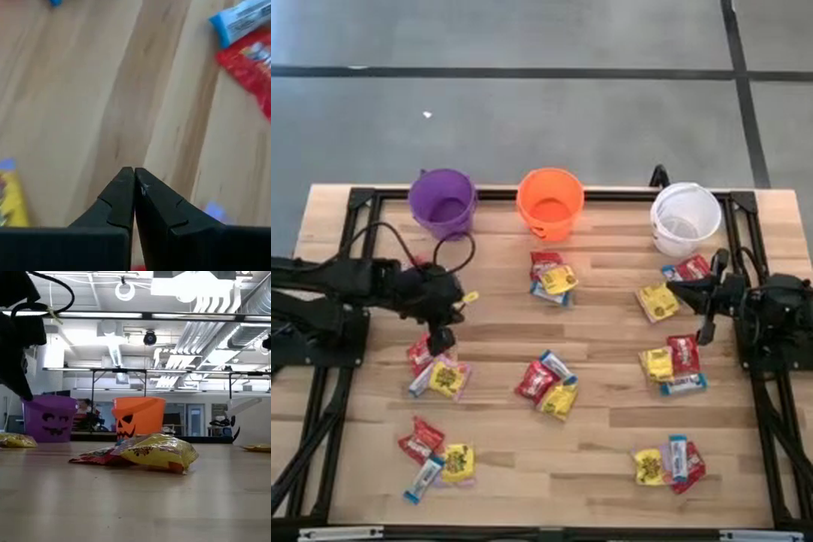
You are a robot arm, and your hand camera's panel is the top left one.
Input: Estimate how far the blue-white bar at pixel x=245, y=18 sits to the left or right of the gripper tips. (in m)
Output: 0.110 metres right.
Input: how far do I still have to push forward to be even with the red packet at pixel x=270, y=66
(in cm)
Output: 13.0 centimetres.
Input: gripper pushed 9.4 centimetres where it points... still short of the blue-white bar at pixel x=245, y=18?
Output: Yep.
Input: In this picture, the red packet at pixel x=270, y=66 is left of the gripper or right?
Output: Right.
